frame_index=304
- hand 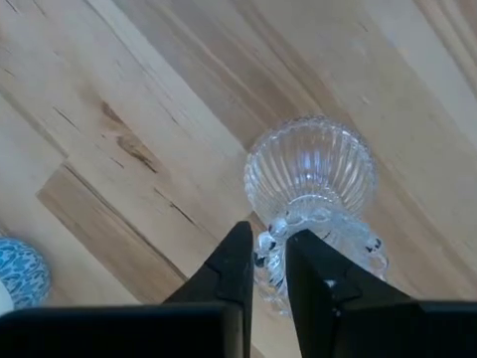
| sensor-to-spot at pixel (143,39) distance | 17.1 cm |
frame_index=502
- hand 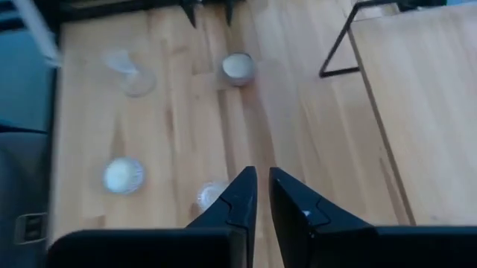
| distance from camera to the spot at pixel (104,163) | 43.7 cm |
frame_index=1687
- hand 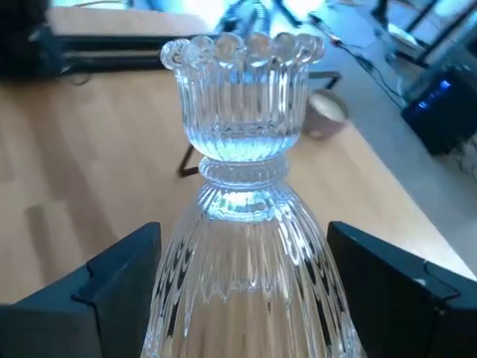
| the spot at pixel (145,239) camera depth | 8.9 cm |
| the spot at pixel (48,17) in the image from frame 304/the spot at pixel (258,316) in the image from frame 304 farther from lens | The spot at pixel (258,316) in the image from frame 304 |
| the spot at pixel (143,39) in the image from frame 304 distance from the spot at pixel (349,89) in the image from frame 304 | 11.0 cm |
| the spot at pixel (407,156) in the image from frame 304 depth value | 16.2 cm |
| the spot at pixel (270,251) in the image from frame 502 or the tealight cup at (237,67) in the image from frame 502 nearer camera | The spot at pixel (270,251) in the image from frame 502 |
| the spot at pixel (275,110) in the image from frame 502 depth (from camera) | 45.2 cm |
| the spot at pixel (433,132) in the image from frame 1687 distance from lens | 259.2 cm |
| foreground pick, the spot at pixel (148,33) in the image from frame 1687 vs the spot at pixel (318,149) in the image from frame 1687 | The spot at pixel (318,149) in the image from frame 1687 |
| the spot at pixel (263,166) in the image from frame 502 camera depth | 42.5 cm |
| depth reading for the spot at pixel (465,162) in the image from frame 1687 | 265.2 cm |
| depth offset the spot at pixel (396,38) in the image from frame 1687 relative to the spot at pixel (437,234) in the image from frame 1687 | 299.9 cm |
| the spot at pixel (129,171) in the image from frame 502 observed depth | 40.1 cm |
